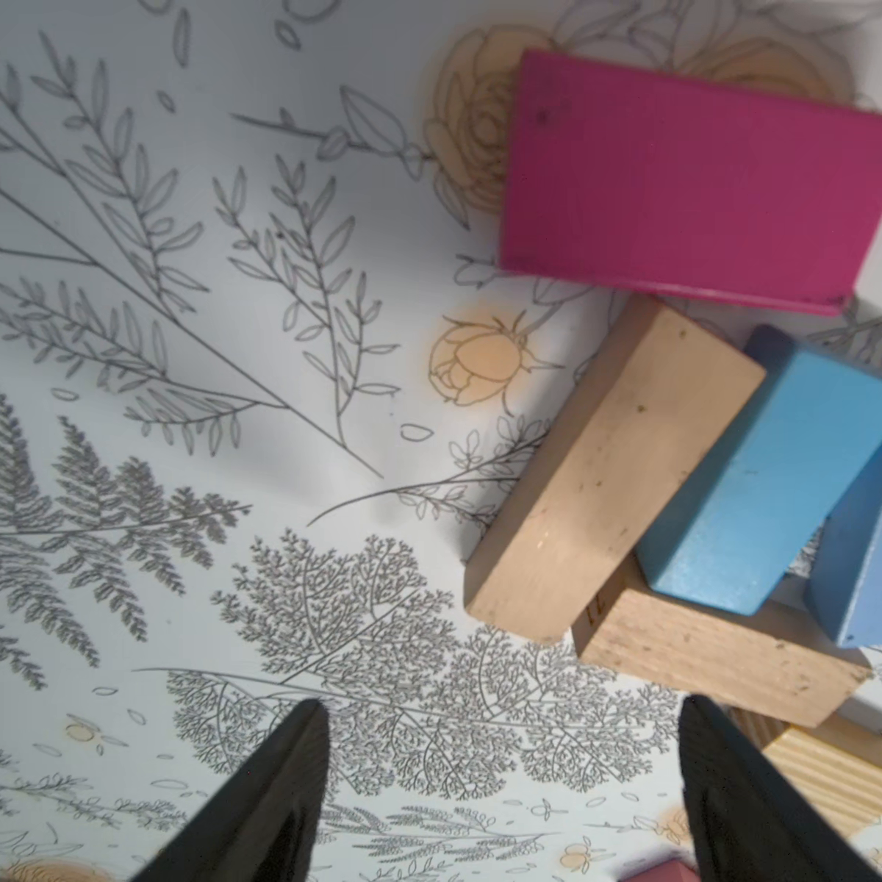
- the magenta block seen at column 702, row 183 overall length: 6 centimeters
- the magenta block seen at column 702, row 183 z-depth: 8 centimeters
